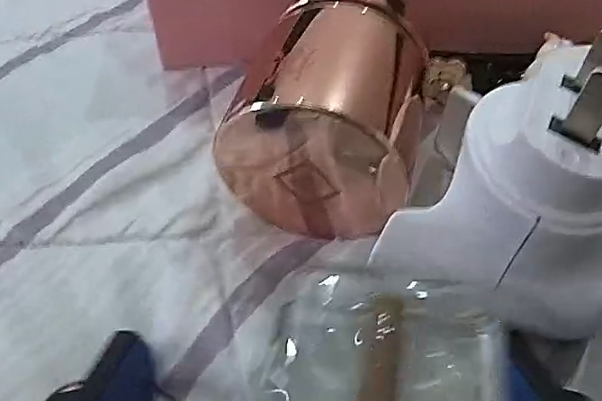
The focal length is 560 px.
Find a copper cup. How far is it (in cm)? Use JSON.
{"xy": [318, 135], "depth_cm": 11.5}
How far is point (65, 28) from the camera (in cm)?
19.4
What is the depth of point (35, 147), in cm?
15.2
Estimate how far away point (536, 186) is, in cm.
9.3
